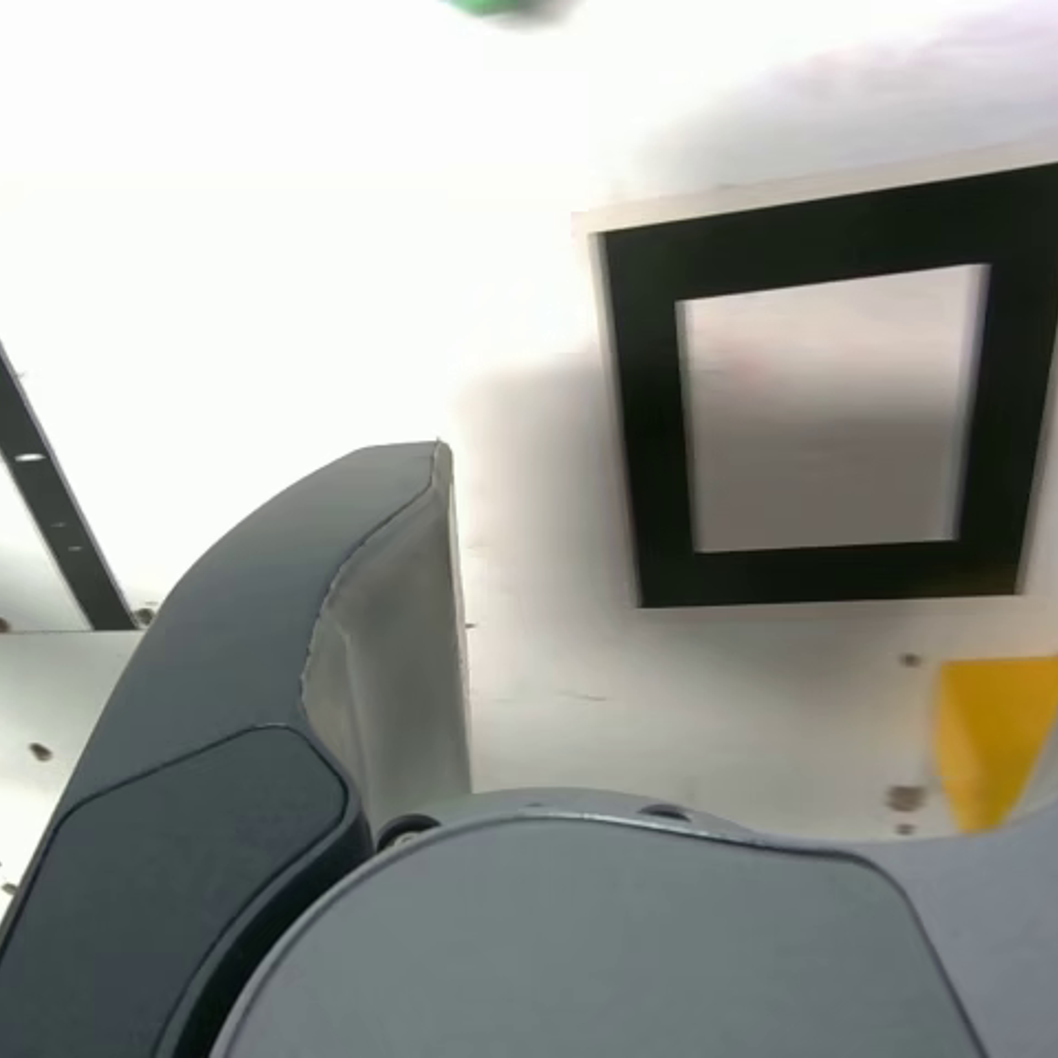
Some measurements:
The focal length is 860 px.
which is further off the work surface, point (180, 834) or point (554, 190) point (180, 834)
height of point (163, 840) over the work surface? 6.5 inches
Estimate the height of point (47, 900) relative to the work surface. 6.8 inches
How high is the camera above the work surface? 8.0 inches
